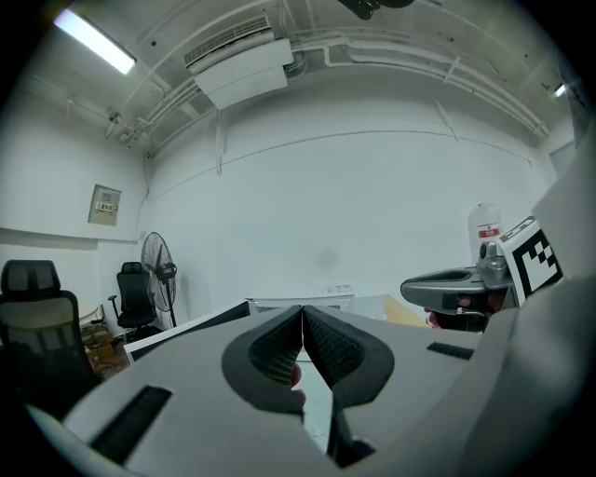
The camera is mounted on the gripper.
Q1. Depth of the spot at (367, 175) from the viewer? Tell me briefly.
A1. 3.3 feet, roughly.

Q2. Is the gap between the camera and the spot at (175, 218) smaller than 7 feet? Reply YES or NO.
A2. YES

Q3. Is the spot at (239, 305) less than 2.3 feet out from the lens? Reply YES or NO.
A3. YES

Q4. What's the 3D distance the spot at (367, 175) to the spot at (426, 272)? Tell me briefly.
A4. Around 2.9 feet, point to point.

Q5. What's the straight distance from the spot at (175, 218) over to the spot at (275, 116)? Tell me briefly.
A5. Roughly 5.4 feet.

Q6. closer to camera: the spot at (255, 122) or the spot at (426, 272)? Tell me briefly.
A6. The spot at (426, 272), it seems.

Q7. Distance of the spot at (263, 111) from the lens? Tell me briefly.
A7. Roughly 4.2 feet.

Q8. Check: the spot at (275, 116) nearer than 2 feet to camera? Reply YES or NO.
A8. NO

